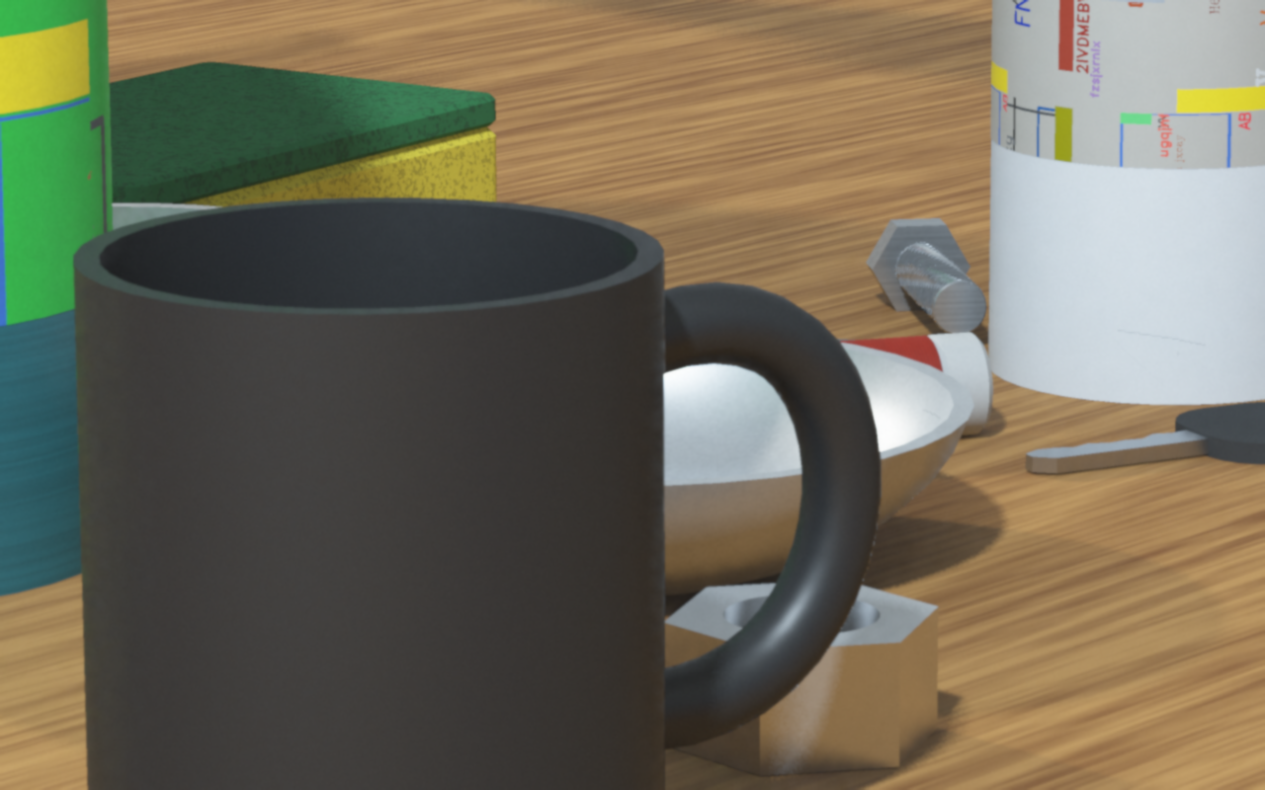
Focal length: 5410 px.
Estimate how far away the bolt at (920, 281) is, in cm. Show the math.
True span ≈ 1.6 cm
Opposite edges: (888, 300), (964, 256)
Span in pixels = √((964 - 888)² + (300 - 256)²) = 88 px
Distance from the camera = focal length · true span / span in pixels = 5410 · 1.6 / 88 = 98.4 cm
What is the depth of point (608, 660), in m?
0.615
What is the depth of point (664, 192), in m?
1.090
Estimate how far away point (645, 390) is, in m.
0.617
